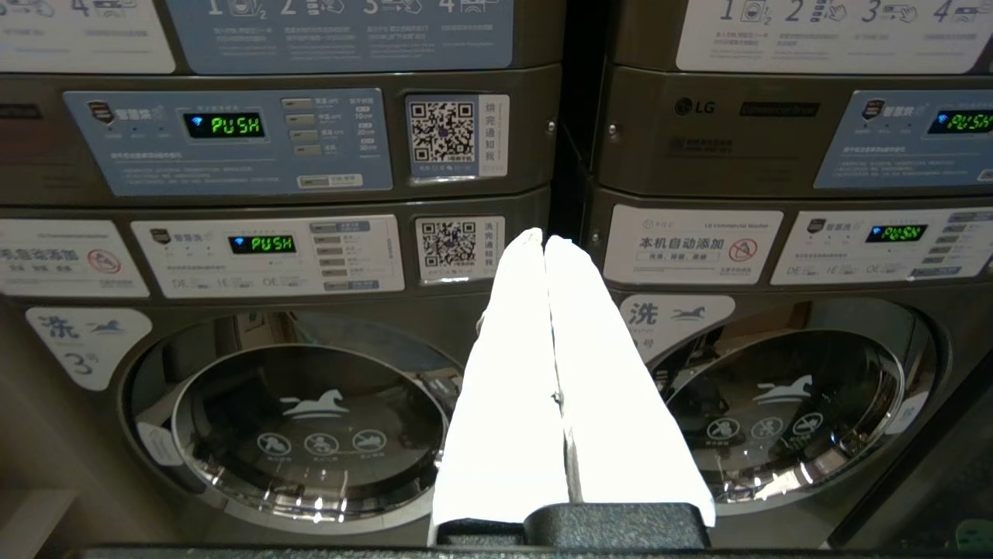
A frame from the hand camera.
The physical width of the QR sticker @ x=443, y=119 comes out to sixty-three millimetres.
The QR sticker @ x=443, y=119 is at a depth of four hundred ninety-six millimetres.
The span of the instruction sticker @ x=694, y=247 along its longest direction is one hundred ninety-one millimetres.
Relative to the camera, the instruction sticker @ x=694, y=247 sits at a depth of five hundred ninety-nine millimetres.
